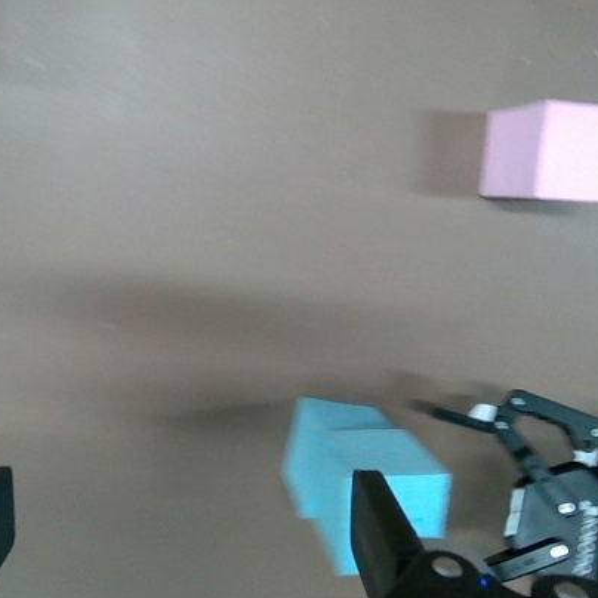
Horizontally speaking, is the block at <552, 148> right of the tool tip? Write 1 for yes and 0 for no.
1

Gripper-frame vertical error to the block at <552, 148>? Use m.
up: 0.12 m

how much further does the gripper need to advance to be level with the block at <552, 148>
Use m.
0.20 m

